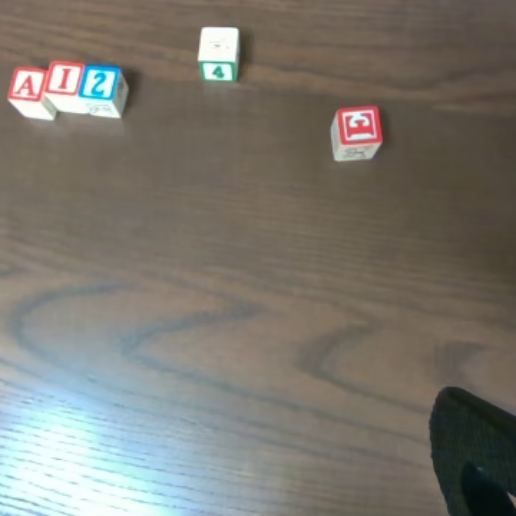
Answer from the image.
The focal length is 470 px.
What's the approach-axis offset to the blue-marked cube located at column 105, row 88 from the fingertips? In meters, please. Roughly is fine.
Looks like 0.32 meters.
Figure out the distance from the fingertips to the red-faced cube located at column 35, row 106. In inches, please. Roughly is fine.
About 14 inches straight-line.
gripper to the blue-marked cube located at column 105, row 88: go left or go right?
Easy: left.
